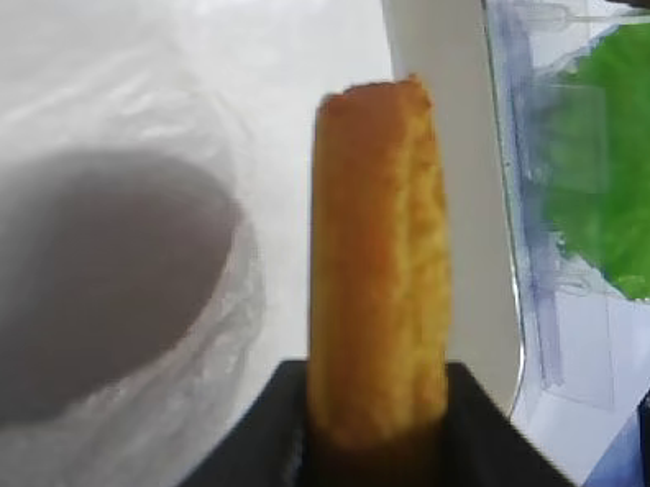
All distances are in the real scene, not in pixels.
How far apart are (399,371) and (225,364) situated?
4.46 inches

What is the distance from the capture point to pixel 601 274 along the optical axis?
296 millimetres

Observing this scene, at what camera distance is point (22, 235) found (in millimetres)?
159

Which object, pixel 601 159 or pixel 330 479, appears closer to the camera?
pixel 330 479

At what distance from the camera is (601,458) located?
0.441 metres

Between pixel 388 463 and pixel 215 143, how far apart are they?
0.109 metres

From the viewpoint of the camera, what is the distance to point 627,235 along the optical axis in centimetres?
28.7

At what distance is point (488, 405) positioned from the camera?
0.100 m

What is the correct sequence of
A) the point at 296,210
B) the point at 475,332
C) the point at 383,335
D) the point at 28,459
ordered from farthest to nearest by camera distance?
the point at 475,332, the point at 296,210, the point at 28,459, the point at 383,335

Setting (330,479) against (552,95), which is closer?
(330,479)

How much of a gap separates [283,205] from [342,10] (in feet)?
0.176

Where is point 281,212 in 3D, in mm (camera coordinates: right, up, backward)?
(-11, 8, -208)

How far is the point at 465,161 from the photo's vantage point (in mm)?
237

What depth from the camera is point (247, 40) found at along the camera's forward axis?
19.0cm

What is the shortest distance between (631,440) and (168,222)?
387 millimetres

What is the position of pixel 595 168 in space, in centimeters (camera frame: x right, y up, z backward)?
(9.4, 2.6, -27.6)

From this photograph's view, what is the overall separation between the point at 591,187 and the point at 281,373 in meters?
0.200

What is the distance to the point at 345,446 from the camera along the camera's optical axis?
0.098 meters

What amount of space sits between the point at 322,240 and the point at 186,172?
0.295 feet

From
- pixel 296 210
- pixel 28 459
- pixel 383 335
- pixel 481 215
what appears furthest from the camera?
pixel 481 215

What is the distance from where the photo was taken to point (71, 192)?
0.165m

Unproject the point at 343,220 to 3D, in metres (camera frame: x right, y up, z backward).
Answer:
(0.002, 0.003, -0.099)

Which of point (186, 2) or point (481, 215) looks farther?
point (481, 215)
